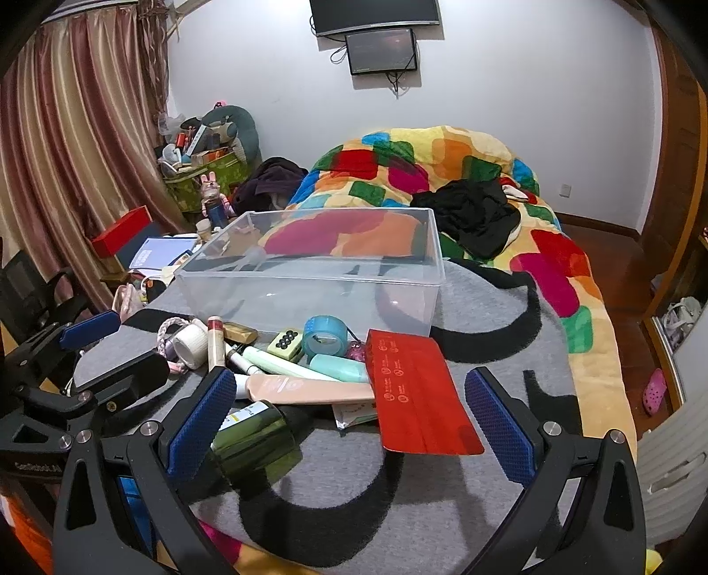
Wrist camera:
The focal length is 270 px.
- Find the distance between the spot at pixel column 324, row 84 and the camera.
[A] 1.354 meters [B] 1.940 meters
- A
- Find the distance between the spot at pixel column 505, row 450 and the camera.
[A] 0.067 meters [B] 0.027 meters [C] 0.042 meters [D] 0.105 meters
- A
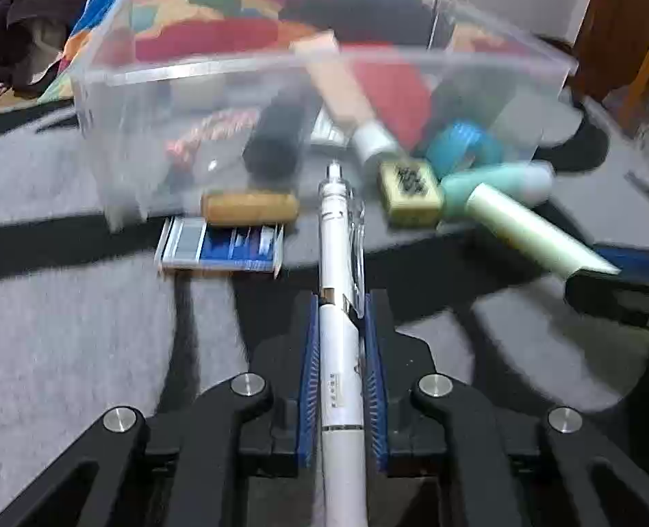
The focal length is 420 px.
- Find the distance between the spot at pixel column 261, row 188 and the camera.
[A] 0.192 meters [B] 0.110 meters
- A
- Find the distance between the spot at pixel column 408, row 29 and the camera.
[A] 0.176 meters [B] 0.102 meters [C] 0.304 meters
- C
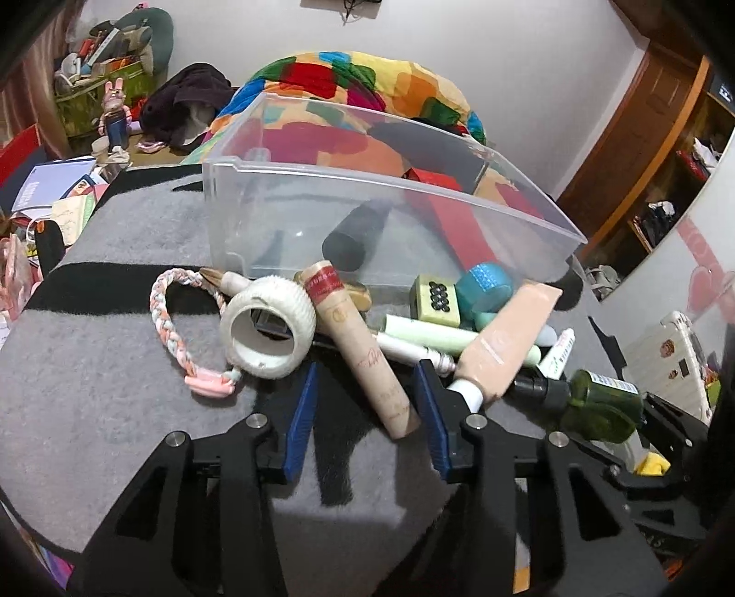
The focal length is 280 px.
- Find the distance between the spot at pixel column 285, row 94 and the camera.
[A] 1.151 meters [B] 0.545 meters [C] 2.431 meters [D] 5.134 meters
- B
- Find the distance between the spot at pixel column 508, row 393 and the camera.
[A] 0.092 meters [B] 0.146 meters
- B
